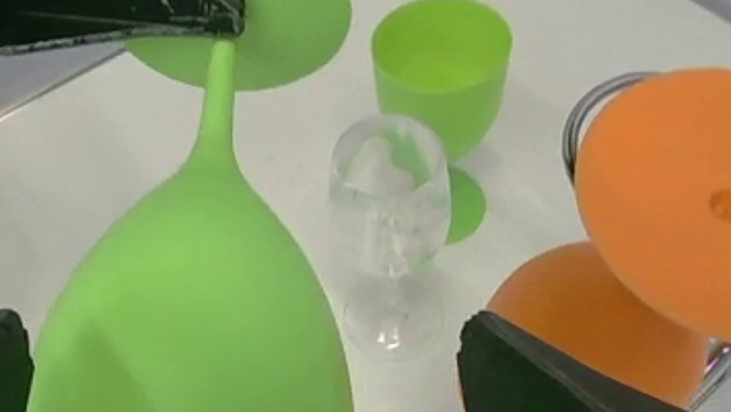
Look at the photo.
1. Give me the side offset to the lime-green plastic cup, measured from the fingertips. Give it in cm.
12.6 cm right
2. Going 15 cm along the direction the fingers point: short of the lime-green plastic cup still? (Y/N)
Y
